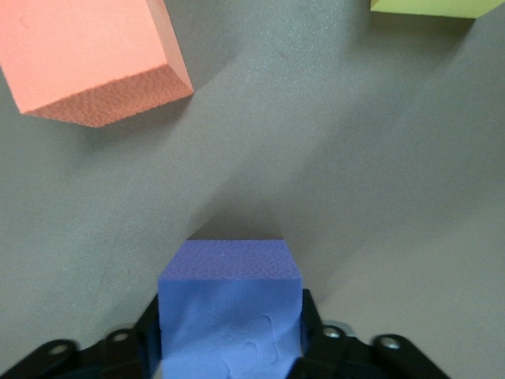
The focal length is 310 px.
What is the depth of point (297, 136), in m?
0.18
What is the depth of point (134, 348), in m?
0.10
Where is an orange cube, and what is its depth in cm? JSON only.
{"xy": [90, 62], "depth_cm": 11.2}
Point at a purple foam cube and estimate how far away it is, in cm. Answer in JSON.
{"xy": [230, 294], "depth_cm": 12.1}
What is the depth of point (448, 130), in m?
0.18
